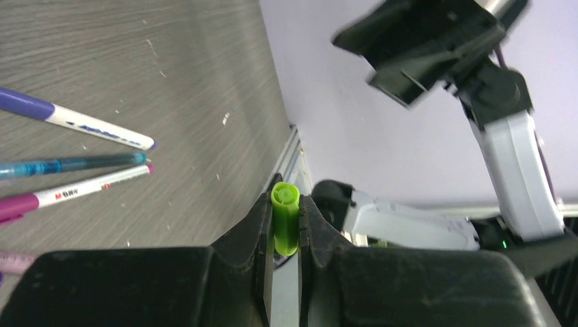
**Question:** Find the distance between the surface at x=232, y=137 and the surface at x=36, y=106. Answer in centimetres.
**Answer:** 27.2 cm

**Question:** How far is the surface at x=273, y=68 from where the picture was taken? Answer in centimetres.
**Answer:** 64.7 cm

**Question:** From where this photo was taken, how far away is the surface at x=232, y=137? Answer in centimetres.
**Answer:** 44.2 cm

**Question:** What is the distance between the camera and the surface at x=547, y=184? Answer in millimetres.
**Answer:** 375 mm

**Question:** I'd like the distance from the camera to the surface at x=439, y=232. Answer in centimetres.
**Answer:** 44.0 cm

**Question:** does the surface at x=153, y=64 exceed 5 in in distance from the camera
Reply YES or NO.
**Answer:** YES

